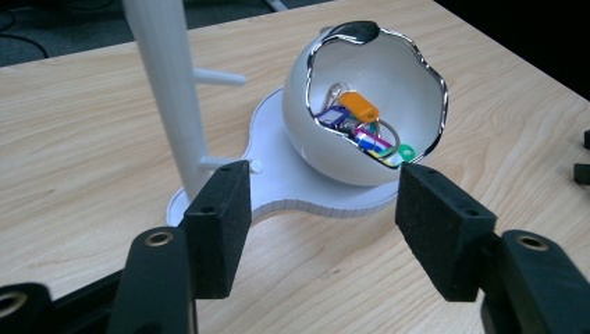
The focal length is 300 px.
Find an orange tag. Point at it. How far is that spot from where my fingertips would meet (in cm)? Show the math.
Where the fingertips would meet: at (320, 187), depth ≈ 11.4 cm
Orange tag: at (351, 99), depth ≈ 30.0 cm
Ahead = object depth − fingertip depth = 30.0 − 11.4 = 18.6 cm
Right of the fingertips ≈ 4.6 cm
Down from the fingertips ≈ -7.5 cm
Straight-line distance = √(ahead² + right² + down²) = √(18.6² + 4.6² + (-7.5)²) = 20.6 cm
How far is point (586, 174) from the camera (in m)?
0.316
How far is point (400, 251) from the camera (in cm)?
25.6
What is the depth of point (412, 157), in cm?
24.6
